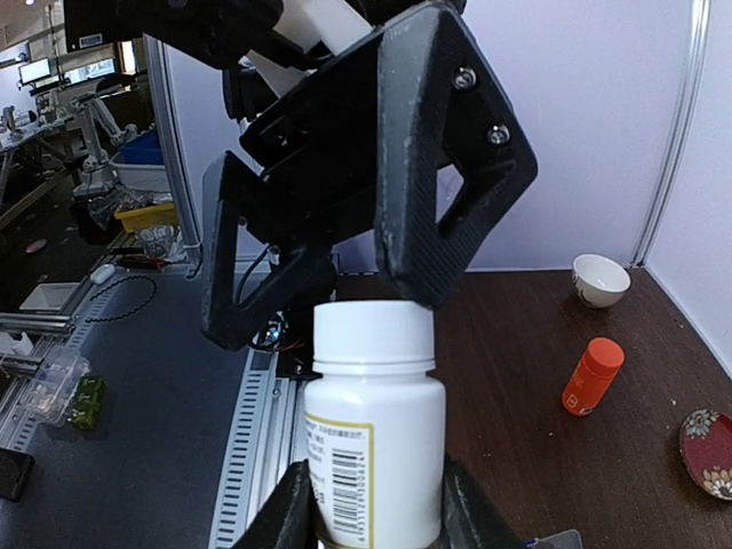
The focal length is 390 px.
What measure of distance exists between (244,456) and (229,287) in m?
0.385

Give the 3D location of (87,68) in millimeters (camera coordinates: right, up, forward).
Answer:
(-2915, 2088, 2856)

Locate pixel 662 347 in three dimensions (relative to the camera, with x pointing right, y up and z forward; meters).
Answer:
(0.523, -0.136, 0.553)

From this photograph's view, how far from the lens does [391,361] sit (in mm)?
76

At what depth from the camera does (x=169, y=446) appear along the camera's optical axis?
421mm

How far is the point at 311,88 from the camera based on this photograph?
0.123 m

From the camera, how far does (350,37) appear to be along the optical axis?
0.121m

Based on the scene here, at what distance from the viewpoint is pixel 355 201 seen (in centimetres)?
16.2

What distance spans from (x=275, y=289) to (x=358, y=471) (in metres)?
0.084

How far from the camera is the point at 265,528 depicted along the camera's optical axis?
0.062 meters

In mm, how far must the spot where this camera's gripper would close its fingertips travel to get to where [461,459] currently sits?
391

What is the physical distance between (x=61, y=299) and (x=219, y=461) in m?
1.007

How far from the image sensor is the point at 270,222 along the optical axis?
0.153m

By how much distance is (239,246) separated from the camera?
73.7 cm

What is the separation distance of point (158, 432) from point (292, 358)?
222 mm

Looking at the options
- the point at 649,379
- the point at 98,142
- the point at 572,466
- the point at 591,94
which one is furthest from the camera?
the point at 98,142

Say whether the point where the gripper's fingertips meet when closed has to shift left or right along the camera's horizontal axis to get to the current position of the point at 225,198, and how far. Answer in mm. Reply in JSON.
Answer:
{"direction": "left", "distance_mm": 55}

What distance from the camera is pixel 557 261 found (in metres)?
0.801

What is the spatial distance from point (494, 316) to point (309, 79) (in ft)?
1.900

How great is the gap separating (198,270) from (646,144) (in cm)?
97.2

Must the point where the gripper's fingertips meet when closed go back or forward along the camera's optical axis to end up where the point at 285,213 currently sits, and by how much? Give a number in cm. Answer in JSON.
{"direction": "forward", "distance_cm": 6.6}

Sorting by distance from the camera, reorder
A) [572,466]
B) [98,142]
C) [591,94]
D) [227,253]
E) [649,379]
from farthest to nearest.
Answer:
[98,142], [591,94], [649,379], [572,466], [227,253]

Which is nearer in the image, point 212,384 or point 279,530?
point 279,530

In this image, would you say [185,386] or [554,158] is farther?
[554,158]

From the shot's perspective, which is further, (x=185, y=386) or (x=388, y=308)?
(x=185, y=386)

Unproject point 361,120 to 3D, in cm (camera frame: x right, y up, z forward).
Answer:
(-0.3, 5.5, 13.3)

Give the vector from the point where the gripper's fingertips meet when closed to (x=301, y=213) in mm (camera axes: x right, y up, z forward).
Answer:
(-32, 80, 73)
